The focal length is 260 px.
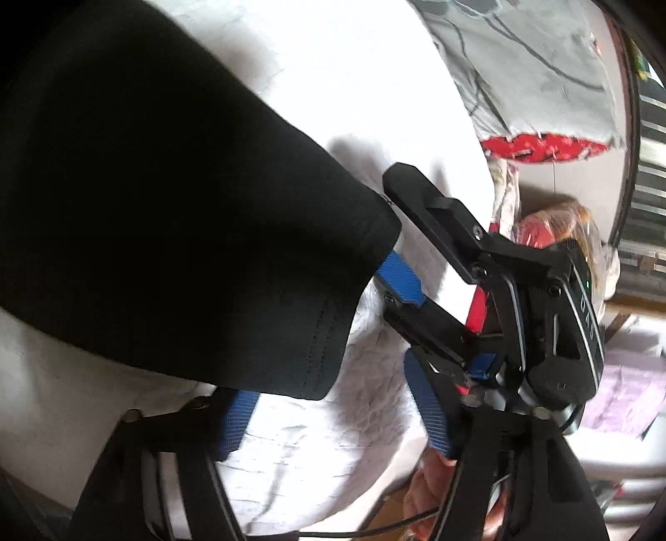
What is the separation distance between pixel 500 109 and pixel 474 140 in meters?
0.065

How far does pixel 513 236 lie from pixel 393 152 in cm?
58.3

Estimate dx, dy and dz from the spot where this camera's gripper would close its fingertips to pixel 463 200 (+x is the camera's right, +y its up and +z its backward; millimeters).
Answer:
(138, 115, -107)

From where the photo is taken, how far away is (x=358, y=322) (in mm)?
140

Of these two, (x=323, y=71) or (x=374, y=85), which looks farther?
(x=374, y=85)

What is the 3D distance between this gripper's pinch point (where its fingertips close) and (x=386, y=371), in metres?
0.062

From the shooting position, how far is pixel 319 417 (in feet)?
0.433

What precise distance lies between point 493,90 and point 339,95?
26.2 centimetres

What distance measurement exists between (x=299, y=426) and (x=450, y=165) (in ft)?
0.808

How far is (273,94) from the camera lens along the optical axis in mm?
88

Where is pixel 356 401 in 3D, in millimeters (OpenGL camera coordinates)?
(16, -80, -151)

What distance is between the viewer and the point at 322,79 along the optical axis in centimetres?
10.3

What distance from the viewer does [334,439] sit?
5.69 inches

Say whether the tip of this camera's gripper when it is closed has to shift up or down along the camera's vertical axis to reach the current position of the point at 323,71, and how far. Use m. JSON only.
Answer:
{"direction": "up", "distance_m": 0.140}

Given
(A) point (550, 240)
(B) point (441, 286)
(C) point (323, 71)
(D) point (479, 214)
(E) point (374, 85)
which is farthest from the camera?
(A) point (550, 240)

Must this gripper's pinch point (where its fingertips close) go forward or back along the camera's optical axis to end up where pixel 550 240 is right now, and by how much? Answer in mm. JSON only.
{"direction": "forward", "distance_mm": 359}

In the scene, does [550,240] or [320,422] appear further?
[550,240]

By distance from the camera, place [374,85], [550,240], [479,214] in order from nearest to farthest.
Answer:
[374,85] < [479,214] < [550,240]

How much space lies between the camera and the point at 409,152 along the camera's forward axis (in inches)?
6.30

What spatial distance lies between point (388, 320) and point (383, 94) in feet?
0.479

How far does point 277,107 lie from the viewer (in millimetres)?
90

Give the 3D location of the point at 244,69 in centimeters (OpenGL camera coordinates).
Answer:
(-3.5, 8.5, -7.6)

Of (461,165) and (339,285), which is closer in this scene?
(339,285)

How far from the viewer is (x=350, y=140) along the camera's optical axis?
0.121 m

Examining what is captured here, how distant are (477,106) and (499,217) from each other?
318 millimetres

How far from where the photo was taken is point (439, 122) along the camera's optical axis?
19.7cm

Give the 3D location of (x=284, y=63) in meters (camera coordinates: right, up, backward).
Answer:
(-0.021, 0.098, -0.087)
